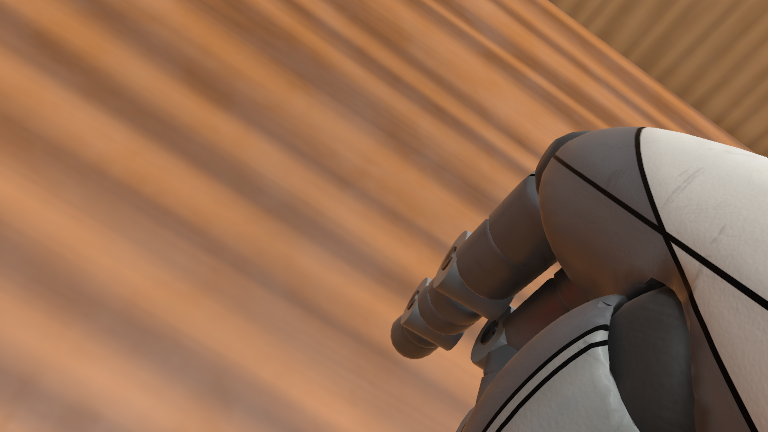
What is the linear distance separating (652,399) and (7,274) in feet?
0.747

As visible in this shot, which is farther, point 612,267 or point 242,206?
point 242,206

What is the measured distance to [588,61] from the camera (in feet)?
2.068

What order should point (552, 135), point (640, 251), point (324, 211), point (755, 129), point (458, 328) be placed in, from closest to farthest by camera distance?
point (640, 251) → point (458, 328) → point (324, 211) → point (552, 135) → point (755, 129)

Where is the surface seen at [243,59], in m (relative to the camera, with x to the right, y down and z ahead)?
(-0.074, -0.082, 0.382)

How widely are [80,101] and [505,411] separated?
0.270 meters

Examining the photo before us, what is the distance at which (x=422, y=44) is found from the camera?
49.3 cm

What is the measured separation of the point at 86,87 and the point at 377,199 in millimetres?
145

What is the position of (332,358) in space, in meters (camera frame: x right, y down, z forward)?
(-0.021, 0.058, 0.295)

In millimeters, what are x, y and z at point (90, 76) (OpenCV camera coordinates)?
(-128, -61, 319)

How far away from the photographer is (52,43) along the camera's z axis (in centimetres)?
31.9

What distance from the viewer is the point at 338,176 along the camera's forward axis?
0.365m

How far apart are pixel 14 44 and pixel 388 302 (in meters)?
0.194

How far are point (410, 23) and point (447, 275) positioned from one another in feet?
1.172

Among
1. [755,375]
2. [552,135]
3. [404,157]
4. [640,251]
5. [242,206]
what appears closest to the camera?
[755,375]

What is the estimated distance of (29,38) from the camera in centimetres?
31.4

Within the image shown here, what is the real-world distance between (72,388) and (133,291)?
0.043 m

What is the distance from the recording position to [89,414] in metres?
0.232

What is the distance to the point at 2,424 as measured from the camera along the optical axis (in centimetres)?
21.7

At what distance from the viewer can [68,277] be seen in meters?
0.256

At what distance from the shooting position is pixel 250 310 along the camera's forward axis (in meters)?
0.288

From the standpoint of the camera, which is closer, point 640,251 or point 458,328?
point 640,251

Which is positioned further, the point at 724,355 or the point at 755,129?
the point at 755,129
